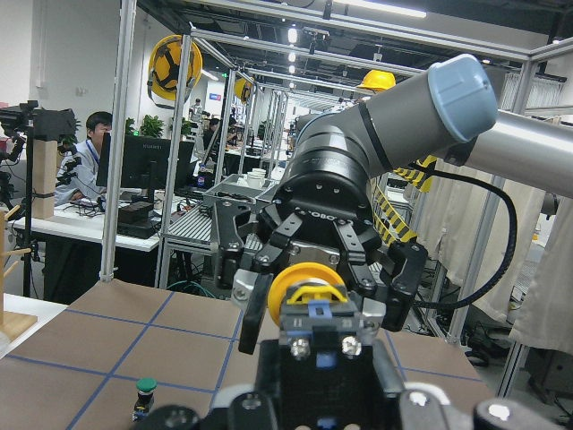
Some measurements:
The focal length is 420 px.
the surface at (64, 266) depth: 2.11 metres.
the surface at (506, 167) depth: 0.47 metres.
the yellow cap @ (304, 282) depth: 0.18 metres.
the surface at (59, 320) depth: 1.11 metres.
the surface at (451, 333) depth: 1.38 metres.
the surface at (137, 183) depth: 2.39 metres.
